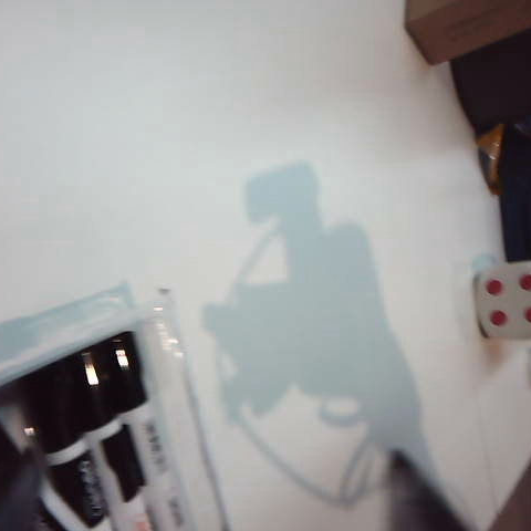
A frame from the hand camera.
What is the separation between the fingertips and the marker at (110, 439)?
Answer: about 11.6cm
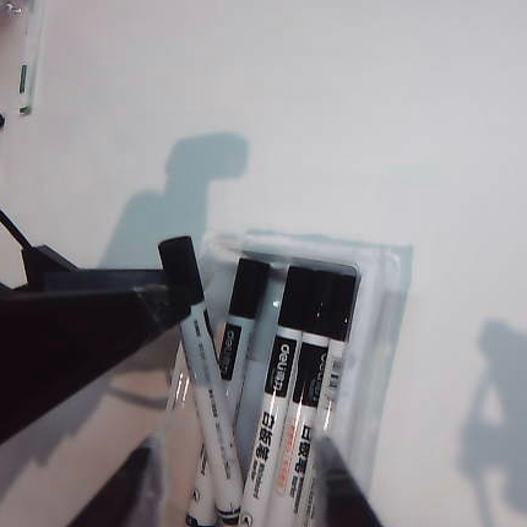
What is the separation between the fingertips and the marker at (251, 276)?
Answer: about 20.2cm
